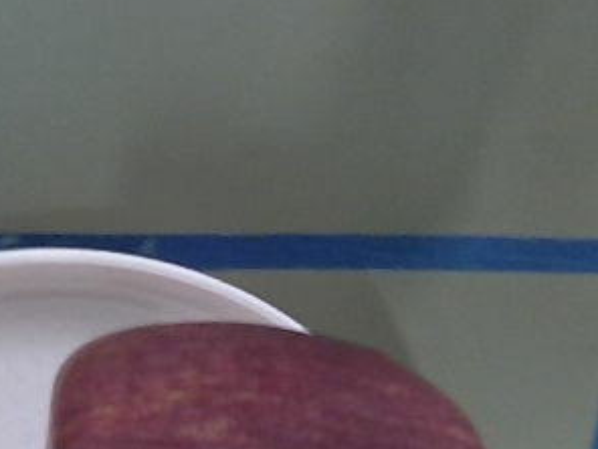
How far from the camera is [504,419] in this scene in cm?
27.9

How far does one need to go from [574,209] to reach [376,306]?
5.9cm

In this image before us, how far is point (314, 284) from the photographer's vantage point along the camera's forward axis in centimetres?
25.5

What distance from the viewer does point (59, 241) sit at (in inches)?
9.38

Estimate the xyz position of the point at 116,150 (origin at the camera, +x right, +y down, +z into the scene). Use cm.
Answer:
(-4.6, -1.8, 23.5)

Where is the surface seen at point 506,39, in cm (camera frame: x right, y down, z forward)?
(5.2, -4.6, 24.9)

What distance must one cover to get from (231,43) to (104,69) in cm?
3.2

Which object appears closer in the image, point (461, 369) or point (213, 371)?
point (213, 371)

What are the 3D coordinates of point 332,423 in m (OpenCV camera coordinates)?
(0.005, 0.027, 0.130)

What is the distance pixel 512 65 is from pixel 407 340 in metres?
0.078

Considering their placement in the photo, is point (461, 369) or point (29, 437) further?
point (461, 369)

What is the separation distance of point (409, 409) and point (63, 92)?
0.130 meters

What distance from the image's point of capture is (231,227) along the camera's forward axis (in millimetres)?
246

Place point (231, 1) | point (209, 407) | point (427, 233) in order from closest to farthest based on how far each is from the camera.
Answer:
point (209, 407)
point (231, 1)
point (427, 233)

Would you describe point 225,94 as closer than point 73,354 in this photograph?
No

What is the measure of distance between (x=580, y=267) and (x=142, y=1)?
139 mm

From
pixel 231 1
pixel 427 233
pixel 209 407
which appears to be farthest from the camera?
pixel 427 233

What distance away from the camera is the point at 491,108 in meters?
0.253

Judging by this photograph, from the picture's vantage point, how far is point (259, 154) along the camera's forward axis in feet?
0.797

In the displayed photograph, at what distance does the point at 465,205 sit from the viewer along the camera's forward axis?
0.259 meters

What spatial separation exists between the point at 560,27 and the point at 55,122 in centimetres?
12.9

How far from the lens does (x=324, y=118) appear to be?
0.801 ft

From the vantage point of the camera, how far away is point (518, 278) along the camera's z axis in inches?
10.54
